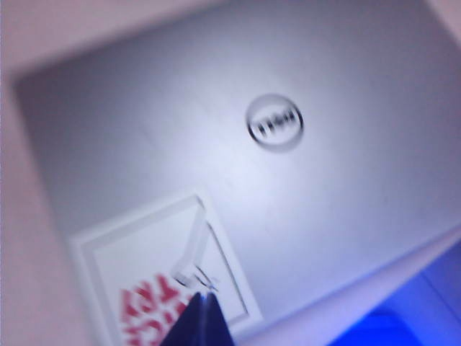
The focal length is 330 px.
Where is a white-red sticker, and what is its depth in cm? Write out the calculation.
Pixel: (142, 262)
Opposite edges: (89, 307), (233, 253)
Apparent span = sqrt((233 - 89)^2 + (307 - 253)^2) = 154 px
True span: about 9.0 cm
Depth = focal length * true span / apparent span = 330 * 9.0 / 154 = 19.3 cm
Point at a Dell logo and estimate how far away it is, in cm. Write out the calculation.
Pixel: (274, 119)
Opposite edges: (246, 122), (302, 122)
Apparent span = 302 - 246 = 56 px
True span: about 3.9 cm
Depth = focal length * true span / apparent span = 330 * 3.9 / 56 = 23.0 cm
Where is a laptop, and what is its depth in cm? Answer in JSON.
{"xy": [253, 153], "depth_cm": 22.0}
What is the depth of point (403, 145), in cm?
22.5
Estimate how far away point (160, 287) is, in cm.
19.6
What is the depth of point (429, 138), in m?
0.227
